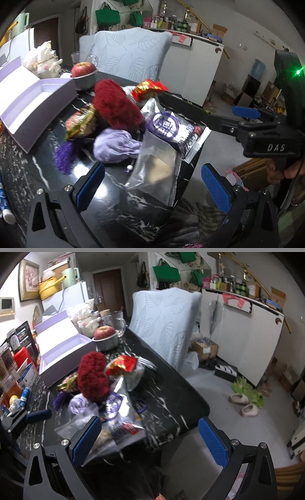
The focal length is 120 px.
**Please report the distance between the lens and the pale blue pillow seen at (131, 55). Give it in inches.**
17.7 inches

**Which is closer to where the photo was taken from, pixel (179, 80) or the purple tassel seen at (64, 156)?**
the purple tassel seen at (64, 156)

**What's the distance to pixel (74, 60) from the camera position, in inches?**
12.0 inches

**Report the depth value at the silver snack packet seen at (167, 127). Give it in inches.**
7.4 inches

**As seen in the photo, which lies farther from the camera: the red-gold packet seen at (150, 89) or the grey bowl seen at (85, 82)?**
the grey bowl

